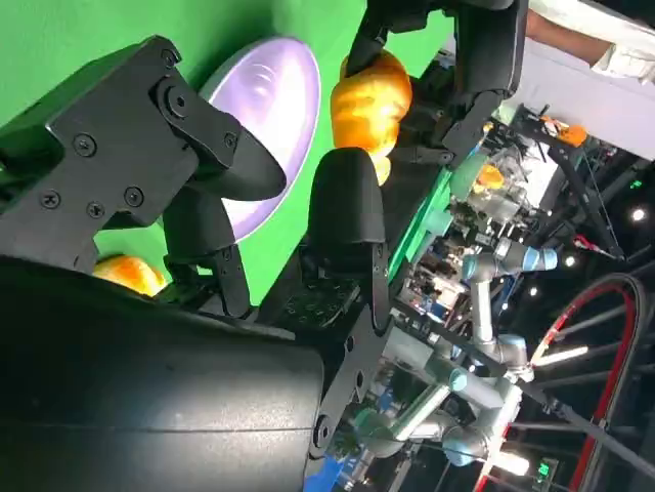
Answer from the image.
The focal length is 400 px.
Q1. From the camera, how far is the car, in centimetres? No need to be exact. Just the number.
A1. Not in the image.

Q2. Can the camera see the held roll right now? Yes or no?
A2. Yes.

Q3. what depth is the spot at (398, 97) at
Answer in centimetres. No need to be exact. Just the number.
A3. 22

